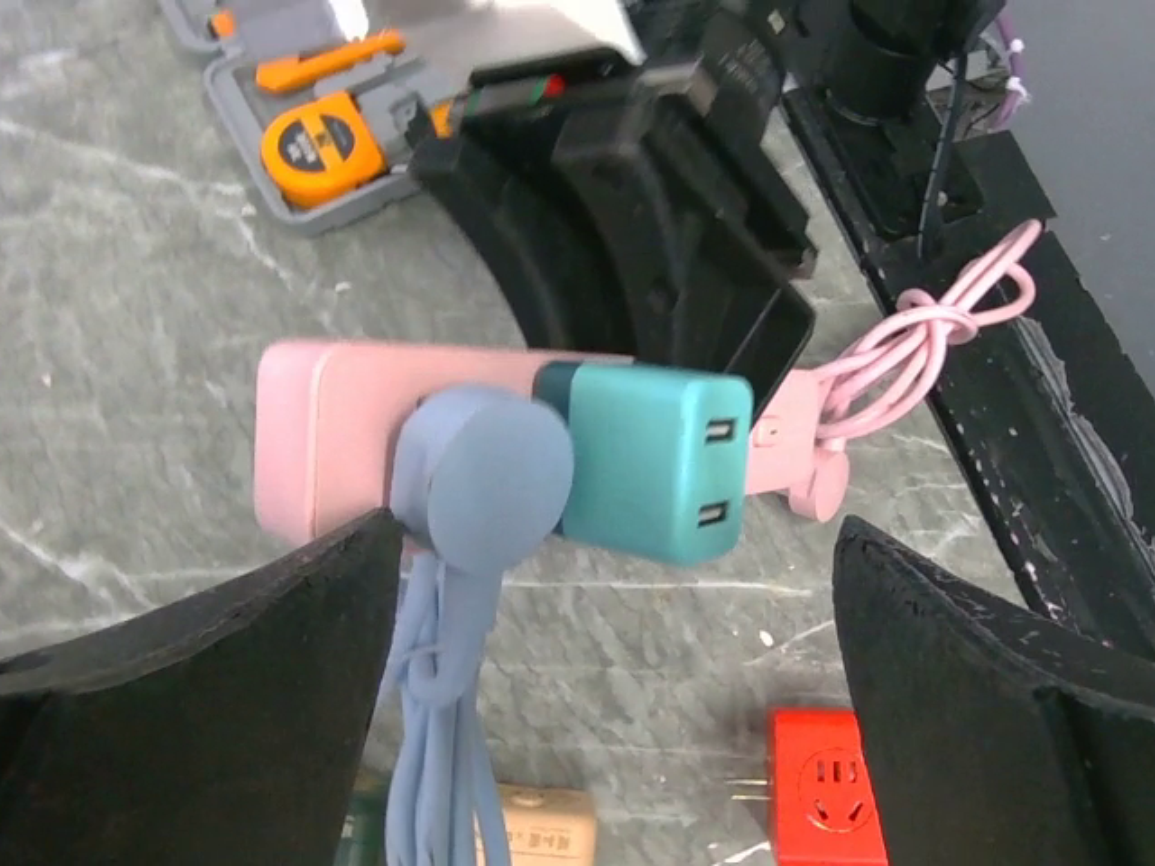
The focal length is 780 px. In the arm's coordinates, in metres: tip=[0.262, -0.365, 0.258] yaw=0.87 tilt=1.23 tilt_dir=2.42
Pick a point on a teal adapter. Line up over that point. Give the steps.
Teal adapter: pixel (659, 423)
Going straight down, the gripper lands at: (618, 643)
Gap right in the picture ≈ 0.008 m
Gap up in the picture ≈ 0.023 m
Picture right, in the arm's axes = (cos(yaw), sin(yaw)) = (cos(0.87), sin(0.87)) = (0.645, 0.764)
Picture up, in the arm's axes = (-sin(yaw), cos(yaw)) = (-0.764, 0.645)
Move = gap right × picture right + gap up × picture up = 0.008 × (0.645, 0.764) + 0.023 × (-0.764, 0.645) = (-0.012, 0.021) m
New position = tip + move = (0.262, -0.365) + (-0.012, 0.021) = (0.250, -0.344) m
Length of the move = √((-0.012)² + 0.021²) = 0.024 m
Already lined up (within 0.02 m)? 0.024 ≥ 0.02, so no
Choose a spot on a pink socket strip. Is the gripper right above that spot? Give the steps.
Pink socket strip: pixel (340, 388)
Going straight down, the gripper lands at: (618, 643)
Gap right in the picture ≈ -0.052 m
Gap up in the picture ≈ 0.023 m
Picture right, in the arm's axes = (cos(yaw), sin(yaw)) = (cos(0.87), sin(0.87)) = (0.645, 0.764)
Picture up, in the arm's axes = (-sin(yaw), cos(yaw)) = (-0.764, 0.645)
Move = gap right × picture right + gap up × picture up = -0.052 × (0.645, 0.764) + 0.023 × (-0.764, 0.645) = (-0.051, -0.025) m
New position = tip + move = (0.262, -0.365) + (-0.051, -0.025) = (0.211, -0.390) m
Length of the move = √((-0.051)² + (-0.025)²) = 0.057 m
Lined up (within 0.02 m)? 0.057 ≥ 0.02, so no
